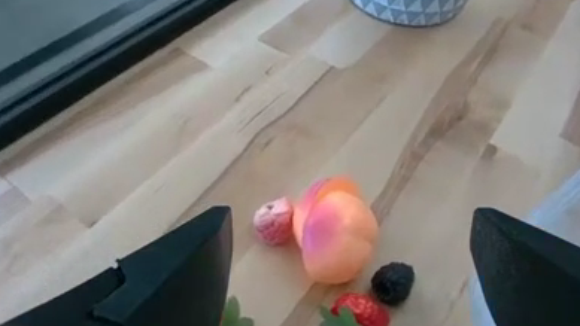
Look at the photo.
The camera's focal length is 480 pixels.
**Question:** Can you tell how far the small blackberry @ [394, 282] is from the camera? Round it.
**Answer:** 29 cm.

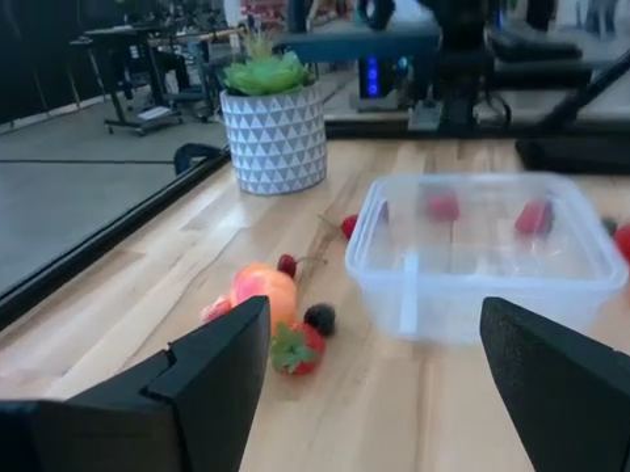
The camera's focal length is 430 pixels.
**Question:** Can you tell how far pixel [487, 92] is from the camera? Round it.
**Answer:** 75 cm.

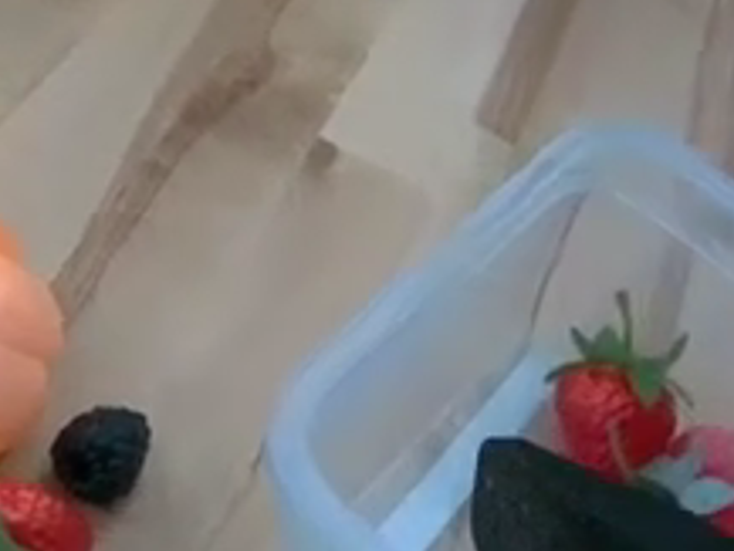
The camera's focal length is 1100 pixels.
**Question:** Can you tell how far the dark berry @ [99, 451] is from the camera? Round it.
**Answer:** 27 cm.

